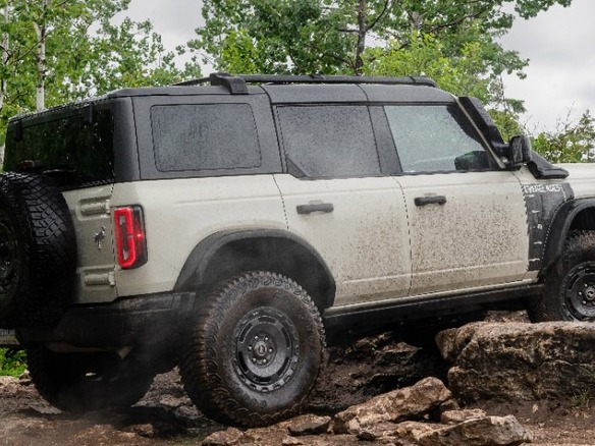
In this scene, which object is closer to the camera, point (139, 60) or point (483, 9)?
point (483, 9)

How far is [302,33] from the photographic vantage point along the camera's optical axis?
2130cm

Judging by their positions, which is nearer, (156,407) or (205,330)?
(205,330)

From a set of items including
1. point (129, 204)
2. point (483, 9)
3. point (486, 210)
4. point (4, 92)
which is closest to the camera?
point (129, 204)

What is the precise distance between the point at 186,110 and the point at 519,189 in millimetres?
2671

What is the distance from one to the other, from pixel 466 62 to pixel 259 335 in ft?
35.9

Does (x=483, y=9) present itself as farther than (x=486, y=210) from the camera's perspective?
Yes

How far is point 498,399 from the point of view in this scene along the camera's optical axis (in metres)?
6.95

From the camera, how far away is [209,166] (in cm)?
623

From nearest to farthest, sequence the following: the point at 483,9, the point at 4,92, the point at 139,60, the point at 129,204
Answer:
the point at 129,204, the point at 4,92, the point at 483,9, the point at 139,60

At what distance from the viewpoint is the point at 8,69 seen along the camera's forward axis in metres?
18.5

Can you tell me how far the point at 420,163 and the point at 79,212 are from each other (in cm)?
241

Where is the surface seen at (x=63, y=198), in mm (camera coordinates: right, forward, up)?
(-1336, 6114, 143)

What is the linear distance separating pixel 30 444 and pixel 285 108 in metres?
2.56

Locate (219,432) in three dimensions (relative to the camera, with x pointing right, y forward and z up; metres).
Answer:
(-0.44, 6.01, -1.18)

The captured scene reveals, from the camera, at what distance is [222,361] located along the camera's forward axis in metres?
6.07

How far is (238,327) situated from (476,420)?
57.7 inches

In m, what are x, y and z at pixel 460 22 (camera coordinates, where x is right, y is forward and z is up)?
(3.71, 24.25, 4.57)

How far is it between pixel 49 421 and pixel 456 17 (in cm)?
1883

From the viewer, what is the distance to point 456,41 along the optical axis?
25407mm

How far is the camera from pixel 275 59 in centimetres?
2151

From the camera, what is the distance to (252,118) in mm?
6506

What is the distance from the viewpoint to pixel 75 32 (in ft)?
78.3
